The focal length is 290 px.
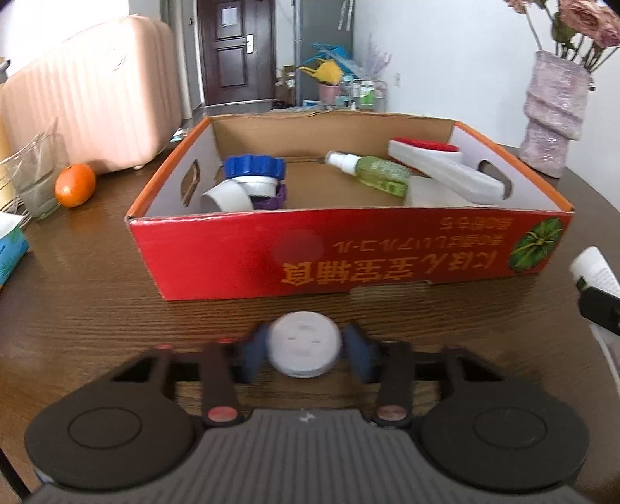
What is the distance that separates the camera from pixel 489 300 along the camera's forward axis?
18.9cm

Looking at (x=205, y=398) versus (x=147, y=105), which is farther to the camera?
(x=147, y=105)

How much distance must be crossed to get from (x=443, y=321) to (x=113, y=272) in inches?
10.43

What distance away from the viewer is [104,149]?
0.325 metres

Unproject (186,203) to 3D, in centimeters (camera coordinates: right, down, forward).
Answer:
(-10.7, -4.8, 23.5)

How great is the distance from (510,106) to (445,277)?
914 millimetres

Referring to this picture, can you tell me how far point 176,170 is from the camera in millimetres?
211

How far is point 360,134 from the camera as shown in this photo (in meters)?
0.342

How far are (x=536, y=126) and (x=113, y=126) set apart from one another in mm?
718

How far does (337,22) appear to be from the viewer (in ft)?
6.883

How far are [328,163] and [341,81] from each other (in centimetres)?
206.4

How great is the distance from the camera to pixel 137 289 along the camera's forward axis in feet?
0.650

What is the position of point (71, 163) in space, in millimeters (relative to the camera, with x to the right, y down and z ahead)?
(-368, -148, 320)

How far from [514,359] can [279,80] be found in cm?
447.1

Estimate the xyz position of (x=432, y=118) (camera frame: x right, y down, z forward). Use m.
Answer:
(0.165, -0.186, 0.329)

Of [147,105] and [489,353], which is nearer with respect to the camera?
[489,353]

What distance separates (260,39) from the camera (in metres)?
3.407

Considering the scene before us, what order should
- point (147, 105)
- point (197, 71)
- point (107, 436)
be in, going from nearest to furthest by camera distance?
1. point (107, 436)
2. point (147, 105)
3. point (197, 71)

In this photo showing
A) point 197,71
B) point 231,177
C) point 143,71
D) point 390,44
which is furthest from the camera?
point 197,71

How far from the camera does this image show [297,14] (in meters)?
2.020

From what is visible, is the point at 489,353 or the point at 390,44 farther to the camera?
the point at 390,44

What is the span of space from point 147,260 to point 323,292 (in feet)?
0.383

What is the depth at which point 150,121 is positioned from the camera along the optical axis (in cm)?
32.1
